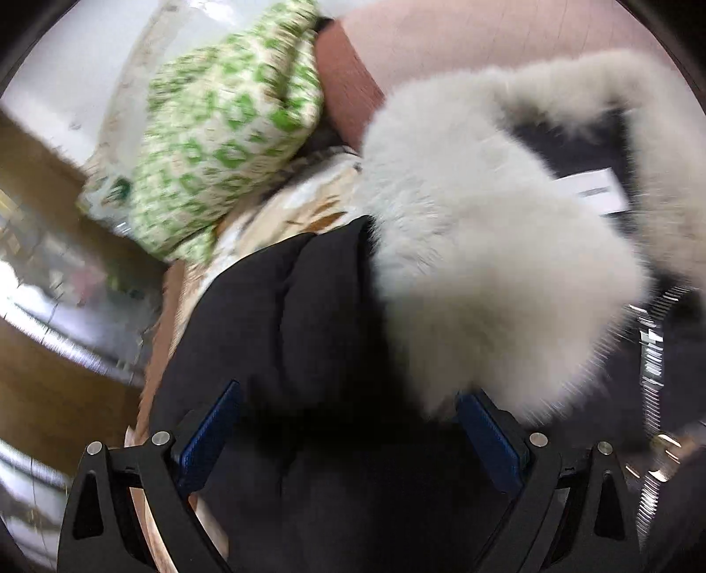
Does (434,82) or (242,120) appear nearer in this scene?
(434,82)

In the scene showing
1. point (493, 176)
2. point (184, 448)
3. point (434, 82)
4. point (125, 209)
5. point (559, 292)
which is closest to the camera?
point (184, 448)

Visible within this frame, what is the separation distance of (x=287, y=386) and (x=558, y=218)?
5.73 inches

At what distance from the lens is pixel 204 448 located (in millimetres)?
73

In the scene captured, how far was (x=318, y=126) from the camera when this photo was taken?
35.0 centimetres

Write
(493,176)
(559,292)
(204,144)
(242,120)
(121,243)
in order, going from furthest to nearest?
(121,243)
(204,144)
(242,120)
(493,176)
(559,292)

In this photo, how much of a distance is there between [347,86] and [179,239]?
0.430m

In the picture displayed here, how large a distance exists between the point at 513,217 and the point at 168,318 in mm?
586

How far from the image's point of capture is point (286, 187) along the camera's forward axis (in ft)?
1.210

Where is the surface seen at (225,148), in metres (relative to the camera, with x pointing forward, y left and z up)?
(0.270, 0.152, 0.192)

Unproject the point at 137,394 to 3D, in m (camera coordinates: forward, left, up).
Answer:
(0.704, 0.741, -0.319)

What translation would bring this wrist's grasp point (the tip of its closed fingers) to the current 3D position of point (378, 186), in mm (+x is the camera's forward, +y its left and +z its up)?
(28, -17, 110)

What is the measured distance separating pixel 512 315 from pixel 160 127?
531mm

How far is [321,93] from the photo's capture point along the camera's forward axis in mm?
275

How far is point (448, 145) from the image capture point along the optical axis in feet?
0.402

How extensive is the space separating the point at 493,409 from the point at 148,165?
1.895ft

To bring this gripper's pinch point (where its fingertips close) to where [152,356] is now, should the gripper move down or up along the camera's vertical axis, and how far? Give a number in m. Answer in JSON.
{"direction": "down", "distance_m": 0.073}

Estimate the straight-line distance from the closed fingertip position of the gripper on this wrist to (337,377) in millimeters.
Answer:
11

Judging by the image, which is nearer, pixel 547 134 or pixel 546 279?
pixel 546 279

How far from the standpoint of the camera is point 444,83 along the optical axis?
132mm

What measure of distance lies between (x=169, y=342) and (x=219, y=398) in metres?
0.451

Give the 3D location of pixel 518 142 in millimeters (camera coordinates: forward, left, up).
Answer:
(114, -98, 94)

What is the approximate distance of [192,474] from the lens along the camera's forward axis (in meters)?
0.062

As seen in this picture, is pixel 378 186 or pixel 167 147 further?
pixel 167 147

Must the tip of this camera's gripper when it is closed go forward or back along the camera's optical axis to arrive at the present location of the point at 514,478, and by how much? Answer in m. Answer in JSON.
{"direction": "back", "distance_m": 0.073}

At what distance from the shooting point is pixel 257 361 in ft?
0.422

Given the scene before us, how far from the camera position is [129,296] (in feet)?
2.430
